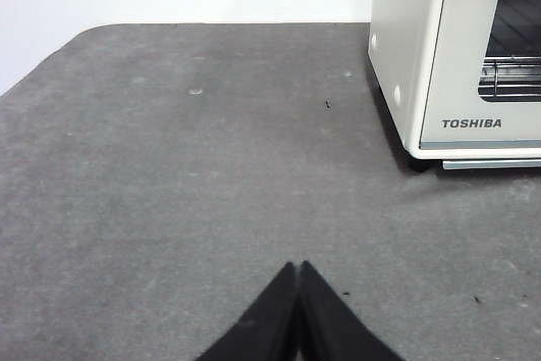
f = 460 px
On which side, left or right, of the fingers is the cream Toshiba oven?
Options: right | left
right
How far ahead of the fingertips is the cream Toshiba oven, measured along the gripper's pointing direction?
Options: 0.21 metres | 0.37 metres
0.21 metres
